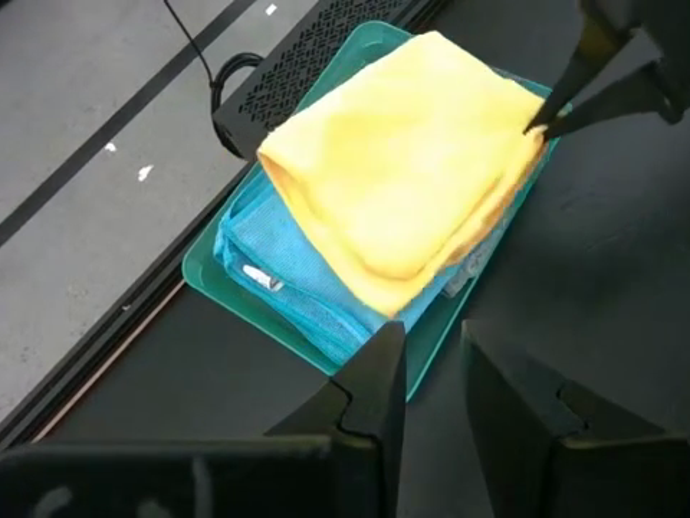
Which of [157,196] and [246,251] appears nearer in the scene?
[246,251]

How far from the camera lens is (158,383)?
1.276 feet

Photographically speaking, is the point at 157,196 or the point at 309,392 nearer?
the point at 309,392

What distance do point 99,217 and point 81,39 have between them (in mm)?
762

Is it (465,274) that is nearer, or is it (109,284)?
(465,274)

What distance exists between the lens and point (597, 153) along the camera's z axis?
1.224 feet

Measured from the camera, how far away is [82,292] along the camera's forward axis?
56.24 inches

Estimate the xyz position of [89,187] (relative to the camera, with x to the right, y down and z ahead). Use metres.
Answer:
(-0.802, -0.225, 1.554)

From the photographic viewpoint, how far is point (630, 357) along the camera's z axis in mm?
317

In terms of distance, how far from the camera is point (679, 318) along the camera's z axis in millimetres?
317

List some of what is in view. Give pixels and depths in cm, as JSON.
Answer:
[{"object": "teal tray", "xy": [203, 268], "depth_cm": 34.2}, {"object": "yellow towel", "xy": [396, 171], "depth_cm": 31.8}]

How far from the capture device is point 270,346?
1.246ft

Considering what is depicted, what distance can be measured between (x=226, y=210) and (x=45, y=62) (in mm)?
1871

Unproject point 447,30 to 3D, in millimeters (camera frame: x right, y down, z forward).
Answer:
(101, -223, 447)

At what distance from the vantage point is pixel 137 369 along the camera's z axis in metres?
0.398

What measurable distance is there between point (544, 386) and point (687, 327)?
0.331m

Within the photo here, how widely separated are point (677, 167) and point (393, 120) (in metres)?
0.241

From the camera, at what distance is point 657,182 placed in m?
0.354
